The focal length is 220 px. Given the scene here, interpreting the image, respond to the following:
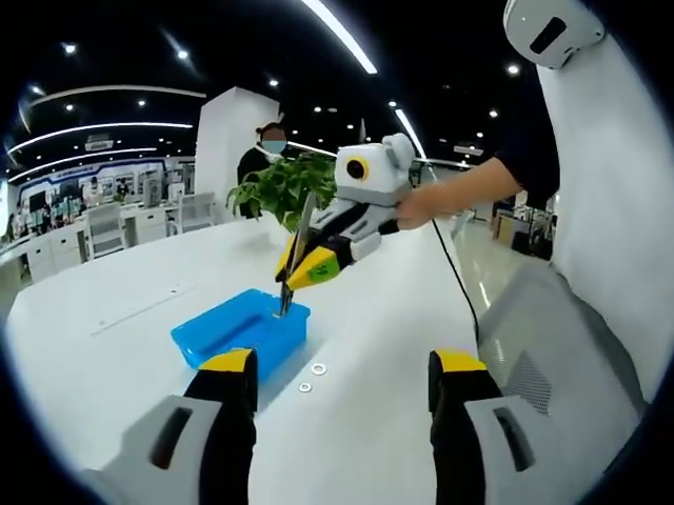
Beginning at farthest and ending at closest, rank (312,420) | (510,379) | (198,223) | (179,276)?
(198,223), (179,276), (510,379), (312,420)

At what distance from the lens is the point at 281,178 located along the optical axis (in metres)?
0.684

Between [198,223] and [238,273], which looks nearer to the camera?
[238,273]

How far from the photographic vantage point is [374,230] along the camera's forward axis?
212 millimetres

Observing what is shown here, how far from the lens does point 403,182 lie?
230mm

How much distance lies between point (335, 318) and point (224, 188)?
3.090 meters

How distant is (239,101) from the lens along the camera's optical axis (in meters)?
2.542

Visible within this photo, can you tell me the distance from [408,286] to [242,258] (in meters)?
0.479

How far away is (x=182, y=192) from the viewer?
2.781 m

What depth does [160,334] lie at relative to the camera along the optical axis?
10.08 inches

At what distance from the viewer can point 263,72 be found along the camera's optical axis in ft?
7.862

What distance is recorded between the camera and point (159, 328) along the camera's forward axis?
0.266 metres

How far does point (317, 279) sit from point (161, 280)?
49.4 cm

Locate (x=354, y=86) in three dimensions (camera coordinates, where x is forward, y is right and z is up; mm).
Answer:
(3014, 214, 2844)

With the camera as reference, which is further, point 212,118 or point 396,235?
point 212,118

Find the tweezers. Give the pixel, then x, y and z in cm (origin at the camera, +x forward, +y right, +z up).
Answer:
(300,242), at (20.5, -3.8, 1.0)

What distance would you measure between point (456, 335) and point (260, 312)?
335 mm

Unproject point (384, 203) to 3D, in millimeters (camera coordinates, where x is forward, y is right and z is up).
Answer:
(226, 45, 52)
